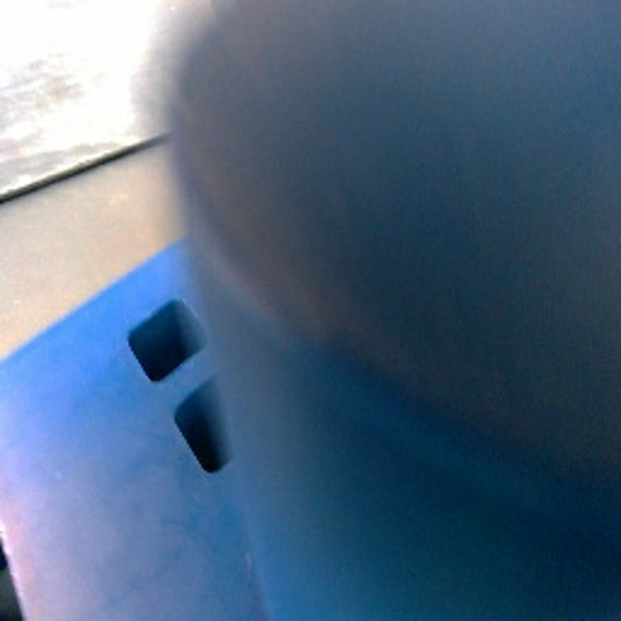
<question>is the camera less than 10 cm away from the point at [129, 171]</question>
<answer>no</answer>
<question>Range to the point at [158, 272]?</question>
<answer>Depth: 15.4 cm.</answer>
<question>Which is at a greater distance from the camera, the point at [40, 335] or the point at [103, 209]?</question>
<answer>Looks like the point at [103, 209].</answer>
<question>How far into the scene is the point at [141, 224], counting from the camera?</question>
<answer>It's about 24.4 cm away.</answer>
<question>Range to the point at [178, 277]?</question>
<answer>Approximately 15.3 cm.</answer>
<question>Say how far the point at [158, 272] is from the point at [178, 277].</question>
<answer>Best guess: 0.9 cm.</answer>
